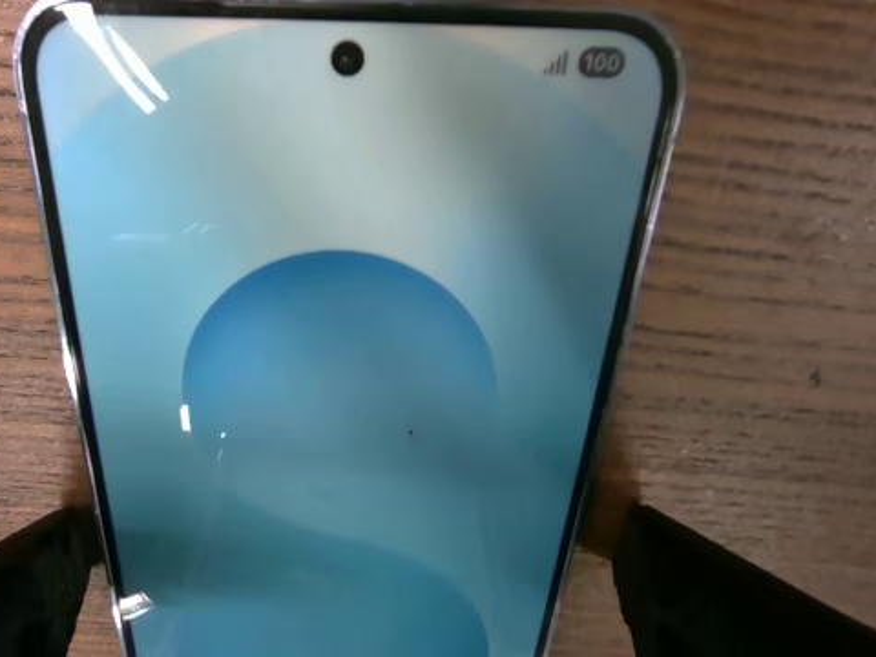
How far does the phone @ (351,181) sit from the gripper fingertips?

about 5.7 cm

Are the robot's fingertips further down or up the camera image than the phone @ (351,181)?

down

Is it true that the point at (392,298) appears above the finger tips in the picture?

yes

